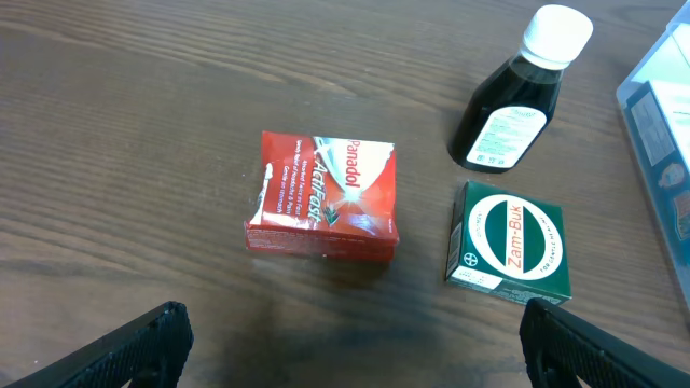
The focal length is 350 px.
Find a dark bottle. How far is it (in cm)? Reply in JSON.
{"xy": [511, 107], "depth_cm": 21.0}
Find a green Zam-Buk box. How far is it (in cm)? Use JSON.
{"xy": [507, 247], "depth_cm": 19.9}
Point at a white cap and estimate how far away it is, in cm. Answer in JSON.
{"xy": [559, 30], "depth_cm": 17.9}
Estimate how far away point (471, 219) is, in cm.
20.7
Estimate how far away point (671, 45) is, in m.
0.28
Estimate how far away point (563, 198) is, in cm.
25.6
